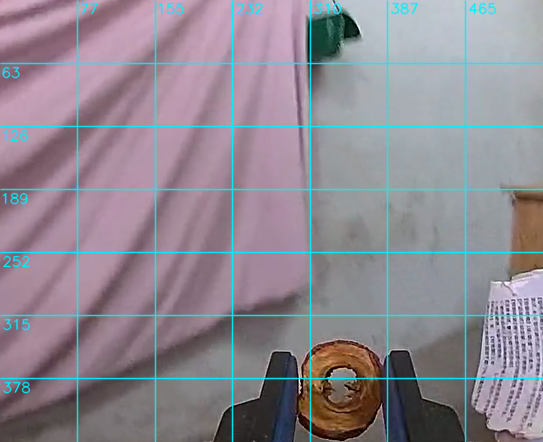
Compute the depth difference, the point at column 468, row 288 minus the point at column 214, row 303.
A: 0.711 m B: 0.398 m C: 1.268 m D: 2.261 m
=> A
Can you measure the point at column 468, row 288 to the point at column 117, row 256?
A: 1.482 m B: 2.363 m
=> A
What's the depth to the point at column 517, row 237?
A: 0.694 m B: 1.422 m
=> A
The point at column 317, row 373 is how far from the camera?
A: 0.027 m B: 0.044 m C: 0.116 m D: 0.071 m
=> C
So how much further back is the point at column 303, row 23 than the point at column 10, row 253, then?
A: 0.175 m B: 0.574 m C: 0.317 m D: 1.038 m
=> C
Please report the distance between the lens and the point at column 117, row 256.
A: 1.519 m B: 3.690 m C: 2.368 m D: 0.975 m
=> D
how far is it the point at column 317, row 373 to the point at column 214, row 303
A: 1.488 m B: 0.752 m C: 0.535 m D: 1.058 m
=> D
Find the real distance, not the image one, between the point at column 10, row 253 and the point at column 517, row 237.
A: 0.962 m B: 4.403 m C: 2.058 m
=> A
